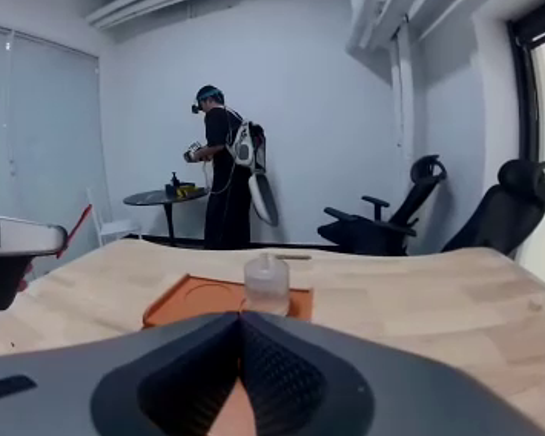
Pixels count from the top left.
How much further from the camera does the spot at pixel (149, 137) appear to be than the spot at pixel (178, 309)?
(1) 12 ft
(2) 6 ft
2
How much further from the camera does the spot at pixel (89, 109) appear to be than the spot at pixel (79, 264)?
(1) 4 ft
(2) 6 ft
1
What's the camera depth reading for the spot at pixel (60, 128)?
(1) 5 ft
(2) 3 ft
1
